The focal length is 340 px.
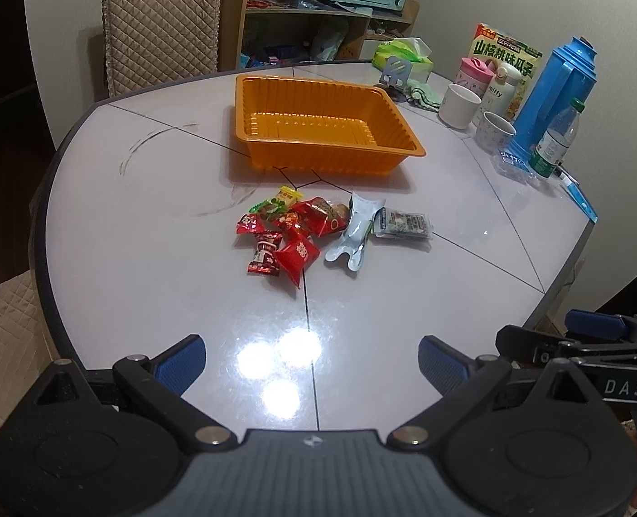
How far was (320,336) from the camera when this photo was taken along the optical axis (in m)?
0.34

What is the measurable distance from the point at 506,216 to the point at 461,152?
0.594ft

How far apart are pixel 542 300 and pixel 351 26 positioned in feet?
4.53

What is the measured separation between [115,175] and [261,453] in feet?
1.58

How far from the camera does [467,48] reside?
1.19 meters

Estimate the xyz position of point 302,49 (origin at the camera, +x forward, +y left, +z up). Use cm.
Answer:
(142.2, 7.3, 102.1)

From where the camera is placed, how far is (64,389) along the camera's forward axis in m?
0.07

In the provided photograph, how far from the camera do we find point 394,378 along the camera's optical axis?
0.33m

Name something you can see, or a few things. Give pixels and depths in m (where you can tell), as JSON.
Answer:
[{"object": "silver-blue pouch", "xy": [354, 232], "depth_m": 0.401}, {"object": "empty orange tray", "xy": [248, 115]}, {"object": "clear dark-printed packet", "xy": [405, 225]}]

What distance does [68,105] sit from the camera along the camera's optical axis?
1053 millimetres

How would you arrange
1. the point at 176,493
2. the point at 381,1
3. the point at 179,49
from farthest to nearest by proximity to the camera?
the point at 381,1, the point at 179,49, the point at 176,493

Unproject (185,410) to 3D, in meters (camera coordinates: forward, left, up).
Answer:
(0.067, 0.030, -0.035)

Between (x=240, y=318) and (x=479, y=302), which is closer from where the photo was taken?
(x=240, y=318)

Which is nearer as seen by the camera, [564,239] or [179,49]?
[564,239]

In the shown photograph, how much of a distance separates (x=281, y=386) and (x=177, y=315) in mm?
127

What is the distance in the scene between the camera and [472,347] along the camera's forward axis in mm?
370

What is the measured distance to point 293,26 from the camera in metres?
1.39

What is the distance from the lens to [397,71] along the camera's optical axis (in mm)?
678
